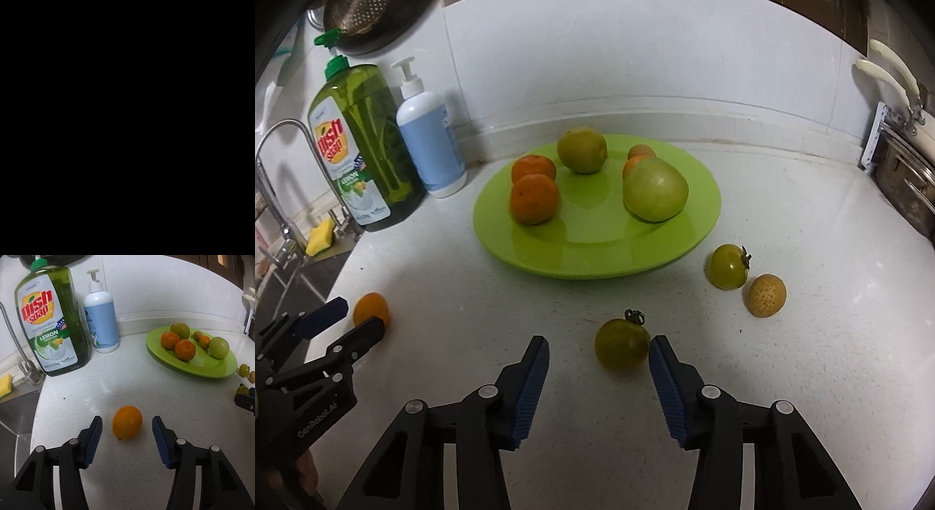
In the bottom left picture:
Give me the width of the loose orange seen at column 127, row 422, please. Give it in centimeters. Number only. 3.3
